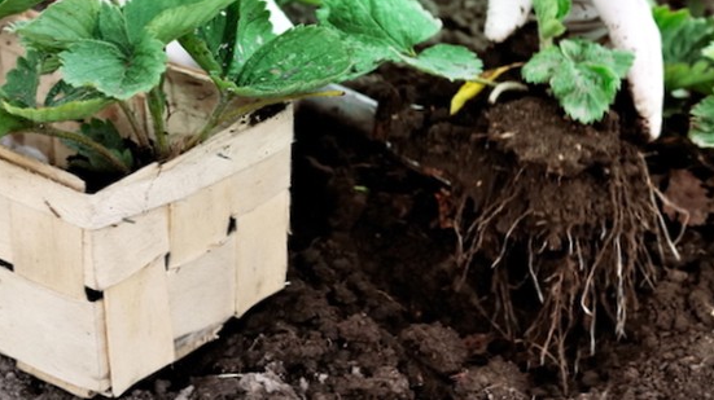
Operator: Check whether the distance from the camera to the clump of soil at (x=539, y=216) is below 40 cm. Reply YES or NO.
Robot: NO.
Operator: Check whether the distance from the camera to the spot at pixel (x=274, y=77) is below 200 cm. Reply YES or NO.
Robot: YES.
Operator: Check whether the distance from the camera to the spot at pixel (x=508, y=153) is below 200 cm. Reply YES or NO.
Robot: YES.
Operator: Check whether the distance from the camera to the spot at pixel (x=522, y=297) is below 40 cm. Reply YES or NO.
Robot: NO.
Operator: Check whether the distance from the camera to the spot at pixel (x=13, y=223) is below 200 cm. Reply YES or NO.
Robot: YES.
